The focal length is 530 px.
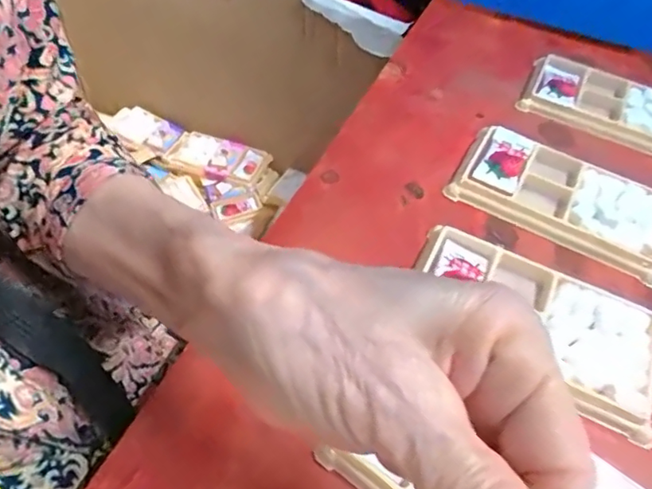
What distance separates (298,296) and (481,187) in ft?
0.81

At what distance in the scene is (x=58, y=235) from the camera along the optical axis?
231 mm

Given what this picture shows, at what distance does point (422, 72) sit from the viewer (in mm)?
442

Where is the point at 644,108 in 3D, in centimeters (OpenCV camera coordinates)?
(25.6, -10.9, 42.4)

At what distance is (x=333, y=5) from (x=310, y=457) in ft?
1.77

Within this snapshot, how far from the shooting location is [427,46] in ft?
1.54

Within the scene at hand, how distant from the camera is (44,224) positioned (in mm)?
237

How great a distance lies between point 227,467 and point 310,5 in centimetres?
56.2

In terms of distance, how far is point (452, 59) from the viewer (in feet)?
1.53

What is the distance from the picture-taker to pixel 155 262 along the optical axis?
177mm

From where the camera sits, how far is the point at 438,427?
11.9cm

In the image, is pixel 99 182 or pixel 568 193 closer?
pixel 99 182

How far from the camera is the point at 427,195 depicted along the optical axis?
356mm

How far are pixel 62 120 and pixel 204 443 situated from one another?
16.5 centimetres

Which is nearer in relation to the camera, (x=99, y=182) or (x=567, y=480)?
(x=567, y=480)

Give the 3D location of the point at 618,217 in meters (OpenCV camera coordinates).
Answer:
(0.183, -0.017, 0.331)

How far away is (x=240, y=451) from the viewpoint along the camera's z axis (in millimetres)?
240

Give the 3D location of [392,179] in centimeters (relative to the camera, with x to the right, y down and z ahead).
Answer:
(4.6, -4.4, 36.6)

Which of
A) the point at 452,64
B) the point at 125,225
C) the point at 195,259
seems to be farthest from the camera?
the point at 452,64

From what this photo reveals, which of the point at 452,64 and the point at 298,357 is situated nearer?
the point at 298,357

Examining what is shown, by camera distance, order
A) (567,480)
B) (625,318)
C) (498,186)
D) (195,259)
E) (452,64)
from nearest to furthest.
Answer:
(567,480)
(195,259)
(625,318)
(498,186)
(452,64)

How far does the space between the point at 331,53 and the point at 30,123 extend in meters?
0.48
